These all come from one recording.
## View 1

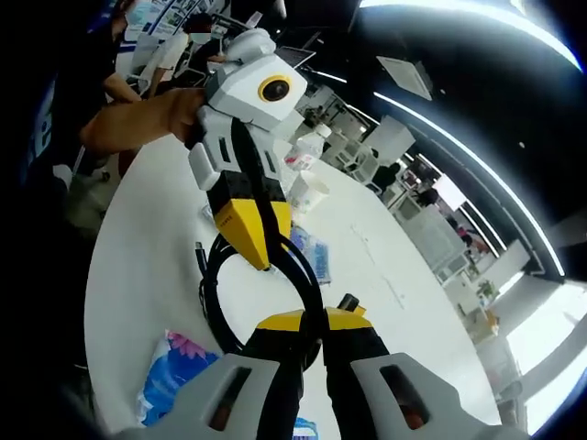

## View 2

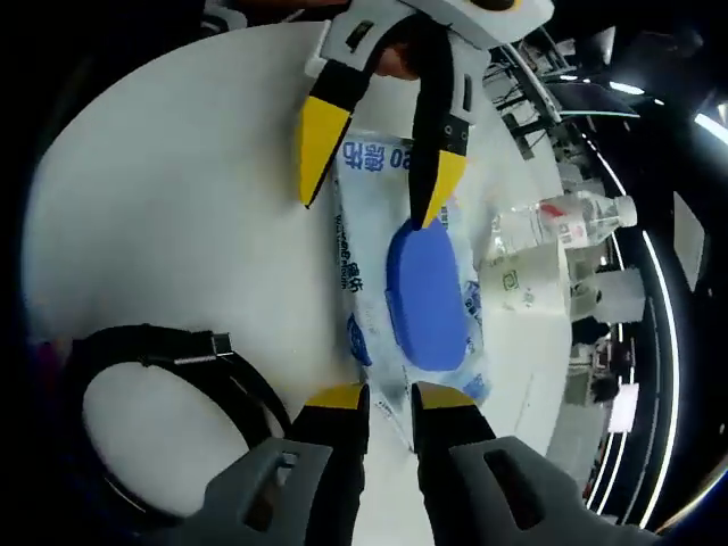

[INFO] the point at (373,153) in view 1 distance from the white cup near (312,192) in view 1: 3.23 m
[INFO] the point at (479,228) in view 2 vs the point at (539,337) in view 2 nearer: The point at (479,228) in view 2
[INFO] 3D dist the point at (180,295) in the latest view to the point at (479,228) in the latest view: 0.26 m
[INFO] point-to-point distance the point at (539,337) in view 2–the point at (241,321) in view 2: 0.46 m
